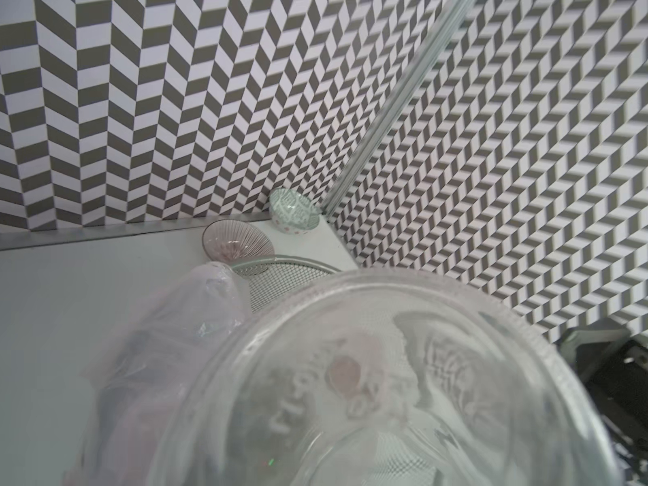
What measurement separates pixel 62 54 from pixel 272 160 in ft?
0.939

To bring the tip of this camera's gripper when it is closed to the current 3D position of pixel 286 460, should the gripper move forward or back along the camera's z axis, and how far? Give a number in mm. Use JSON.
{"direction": "back", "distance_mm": 25}

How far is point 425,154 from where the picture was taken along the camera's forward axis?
591mm

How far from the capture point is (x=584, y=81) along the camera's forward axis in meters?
0.398

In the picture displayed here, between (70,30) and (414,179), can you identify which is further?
(414,179)

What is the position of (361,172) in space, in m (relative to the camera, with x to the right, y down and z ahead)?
(0.103, -0.169, 0.706)

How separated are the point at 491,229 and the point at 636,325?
0.296 meters

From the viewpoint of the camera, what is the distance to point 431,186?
595mm

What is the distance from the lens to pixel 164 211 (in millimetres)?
493

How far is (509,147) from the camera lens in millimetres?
484

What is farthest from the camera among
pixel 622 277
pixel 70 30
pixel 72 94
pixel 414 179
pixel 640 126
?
pixel 414 179

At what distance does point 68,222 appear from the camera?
42.0cm

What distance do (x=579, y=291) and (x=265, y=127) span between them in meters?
0.637

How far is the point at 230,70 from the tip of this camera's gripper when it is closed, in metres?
0.400

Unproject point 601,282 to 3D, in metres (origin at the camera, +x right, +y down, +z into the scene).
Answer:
(0.512, 0.066, 0.424)

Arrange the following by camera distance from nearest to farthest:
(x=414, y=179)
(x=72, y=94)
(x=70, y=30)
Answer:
(x=70, y=30) → (x=72, y=94) → (x=414, y=179)

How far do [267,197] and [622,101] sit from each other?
654mm

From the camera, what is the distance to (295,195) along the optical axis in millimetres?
653

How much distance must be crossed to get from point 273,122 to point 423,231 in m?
0.392

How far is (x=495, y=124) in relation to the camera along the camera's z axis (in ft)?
1.615

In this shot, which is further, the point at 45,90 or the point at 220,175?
the point at 220,175

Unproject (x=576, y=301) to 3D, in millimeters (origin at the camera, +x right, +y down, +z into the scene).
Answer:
(494, 105, 456)

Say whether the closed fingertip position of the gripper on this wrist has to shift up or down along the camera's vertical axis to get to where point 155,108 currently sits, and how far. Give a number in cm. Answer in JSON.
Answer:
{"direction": "up", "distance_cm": 20.1}

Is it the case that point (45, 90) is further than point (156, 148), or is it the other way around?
point (156, 148)

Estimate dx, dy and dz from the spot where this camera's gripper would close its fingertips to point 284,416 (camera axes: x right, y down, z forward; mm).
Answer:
(-30, 5, 10)

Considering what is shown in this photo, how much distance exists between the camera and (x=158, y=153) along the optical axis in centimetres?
40.9

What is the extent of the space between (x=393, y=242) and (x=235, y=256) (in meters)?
0.379
